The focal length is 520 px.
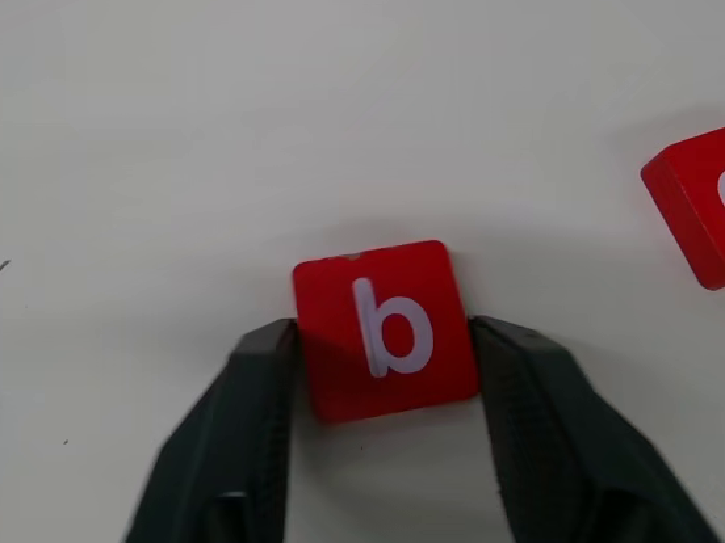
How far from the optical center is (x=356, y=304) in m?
0.10

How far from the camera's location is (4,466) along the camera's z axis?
10.0cm

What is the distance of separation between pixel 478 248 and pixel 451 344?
0.080ft

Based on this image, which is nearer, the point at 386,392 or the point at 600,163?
the point at 386,392

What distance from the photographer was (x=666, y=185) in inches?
4.65

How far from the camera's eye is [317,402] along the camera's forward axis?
9.8 cm

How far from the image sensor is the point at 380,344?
99 millimetres

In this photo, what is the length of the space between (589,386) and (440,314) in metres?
0.03

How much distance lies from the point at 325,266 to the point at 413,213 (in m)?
0.03

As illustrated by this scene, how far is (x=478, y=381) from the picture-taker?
0.326 ft

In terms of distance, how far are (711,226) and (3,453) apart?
15.4 centimetres

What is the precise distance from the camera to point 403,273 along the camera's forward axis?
105 mm

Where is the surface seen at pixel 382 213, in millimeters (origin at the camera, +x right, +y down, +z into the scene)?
(4, -13, 115)

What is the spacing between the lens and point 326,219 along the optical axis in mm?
113

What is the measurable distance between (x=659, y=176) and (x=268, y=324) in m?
0.09

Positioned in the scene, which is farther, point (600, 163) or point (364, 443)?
point (600, 163)

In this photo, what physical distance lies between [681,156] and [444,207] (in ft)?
0.17

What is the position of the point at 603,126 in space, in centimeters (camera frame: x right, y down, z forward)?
(5.8, -3.5, 12.9)

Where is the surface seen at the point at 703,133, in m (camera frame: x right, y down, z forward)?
(0.081, -0.033, 0.129)

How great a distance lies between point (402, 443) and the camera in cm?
9.7
